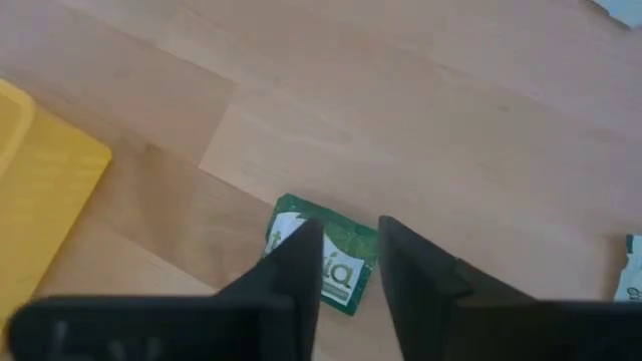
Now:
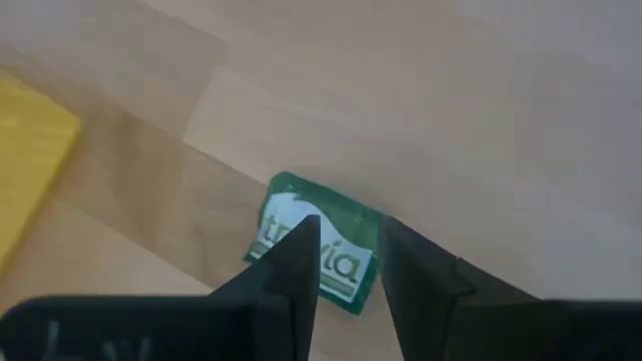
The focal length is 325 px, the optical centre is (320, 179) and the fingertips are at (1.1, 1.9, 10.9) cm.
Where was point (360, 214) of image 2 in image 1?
[353, 229]
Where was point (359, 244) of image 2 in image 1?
[352, 255]
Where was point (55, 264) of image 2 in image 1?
[87, 272]
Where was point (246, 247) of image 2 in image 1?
[255, 259]
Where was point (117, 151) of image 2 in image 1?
[142, 176]
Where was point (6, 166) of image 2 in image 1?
[48, 191]
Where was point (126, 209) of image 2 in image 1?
[149, 225]
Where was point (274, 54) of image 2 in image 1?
[277, 94]
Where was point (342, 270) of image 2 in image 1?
[338, 277]
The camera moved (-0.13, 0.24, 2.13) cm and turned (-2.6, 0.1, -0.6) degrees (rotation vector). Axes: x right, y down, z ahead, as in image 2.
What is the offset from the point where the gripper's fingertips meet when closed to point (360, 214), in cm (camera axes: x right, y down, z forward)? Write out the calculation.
Same point in image 1: (353, 229)
Lens distortion: small
Without the rotation = (353, 229) rotated by (2.6, -0.1, 0.6) degrees = (352, 214)
Disparity in x = 352 − 360 = -8 px, too small to triangulate
Estimated depth ≈ 11.5 cm
Right of the camera = (x − centre x) × depth ÷ focal length = (360 − 320) × 11.5 ÷ 325 = 1.4 cm
Down from the camera = (y − centre y) × depth ÷ focal length = (214 − 179) × 11.5 ÷ 325 = 1.2 cm
Offset = (right, down, depth) − fingertips = (1.4, 1.2, 11.5) − (1.1, 1.9, 10.9) = (0.3, -0.7, 0.6) cm
Between the fingers? maybe
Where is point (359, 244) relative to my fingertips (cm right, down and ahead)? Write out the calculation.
Same point in image 1: (352, 255)
Lens distortion: small, but the shift is too small to rely on once the turn is undone
Estimated depth ≈ 11.5 cm
Right of the camera = (x − centre x) × depth ÷ focal length = (359 − 320) × 11.5 ÷ 325 = 1.4 cm
Down from the camera = (y − centre y) × depth ÷ focal length = (244 − 179) × 11.5 ÷ 325 = 2.3 cm
Offset = (right, down, depth) − fingertips = (1.4, 2.3, 11.5) − (1.1, 1.9, 10.9) = (0.3, 0.4, 0.6) cm
Between the fingers? yes
